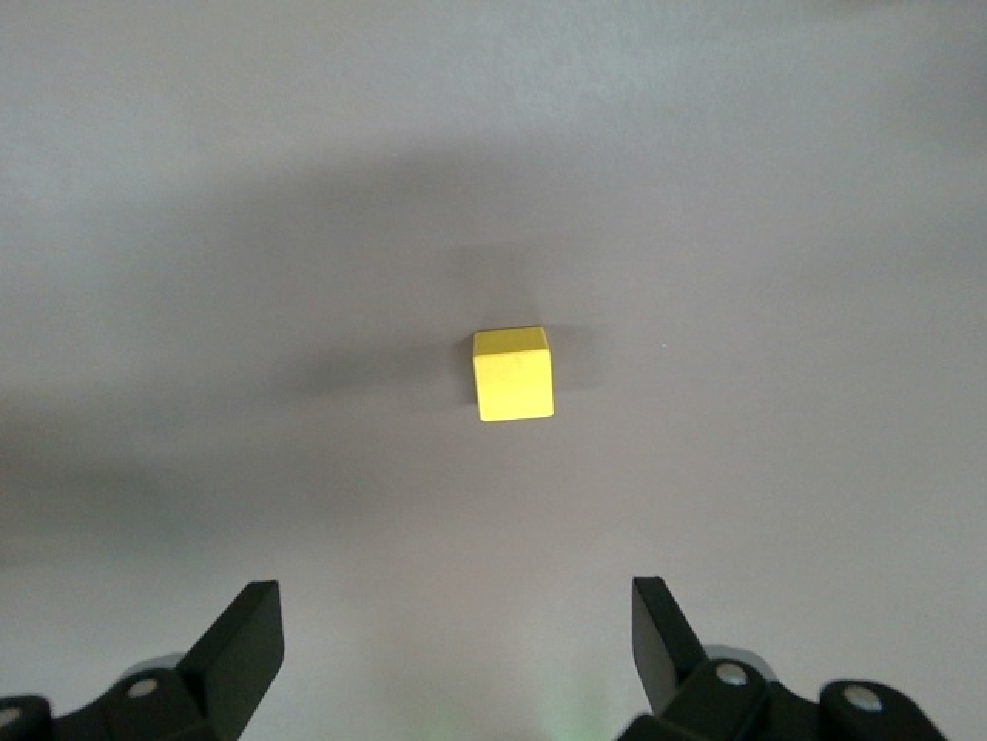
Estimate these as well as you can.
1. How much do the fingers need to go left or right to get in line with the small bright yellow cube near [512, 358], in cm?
2.3 right
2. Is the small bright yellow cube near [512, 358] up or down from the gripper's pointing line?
up
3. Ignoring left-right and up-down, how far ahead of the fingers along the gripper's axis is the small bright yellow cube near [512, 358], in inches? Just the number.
9.1
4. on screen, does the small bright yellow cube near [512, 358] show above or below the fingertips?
above
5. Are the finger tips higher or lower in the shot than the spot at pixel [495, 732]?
higher
